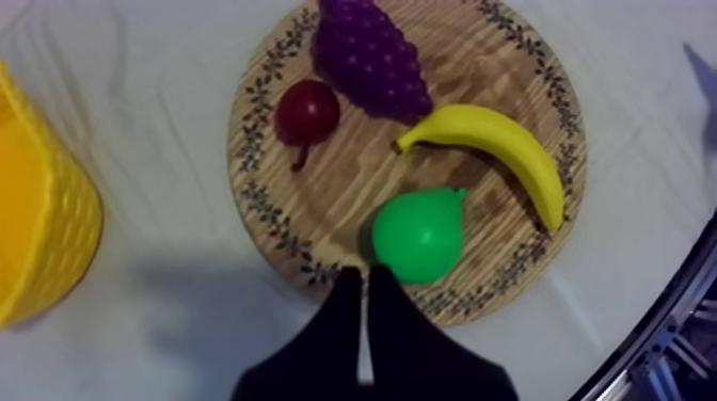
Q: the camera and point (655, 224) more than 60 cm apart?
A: No
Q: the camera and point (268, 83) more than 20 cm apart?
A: Yes
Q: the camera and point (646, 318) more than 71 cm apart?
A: No
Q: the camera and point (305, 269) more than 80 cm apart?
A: No
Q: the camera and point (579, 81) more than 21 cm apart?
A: Yes
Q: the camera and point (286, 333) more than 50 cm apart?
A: No
